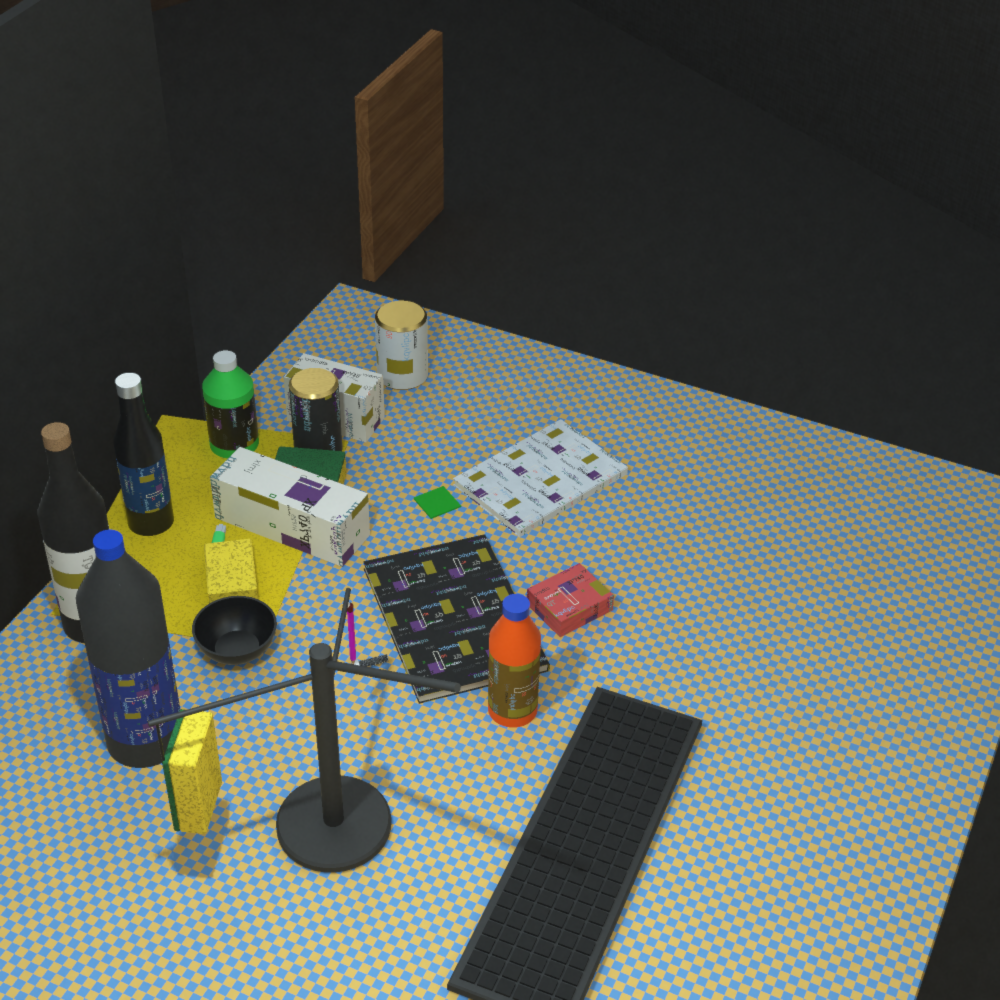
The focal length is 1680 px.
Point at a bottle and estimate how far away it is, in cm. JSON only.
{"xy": [127, 652], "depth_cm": 176.3}
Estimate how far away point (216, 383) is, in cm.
222.0
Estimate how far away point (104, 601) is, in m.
1.727
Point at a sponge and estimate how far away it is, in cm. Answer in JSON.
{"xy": [192, 772], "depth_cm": 164.9}
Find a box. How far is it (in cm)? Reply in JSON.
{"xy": [291, 506], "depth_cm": 210.9}
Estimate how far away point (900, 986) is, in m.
1.695
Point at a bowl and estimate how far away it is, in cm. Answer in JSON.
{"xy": [234, 629], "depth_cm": 204.1}
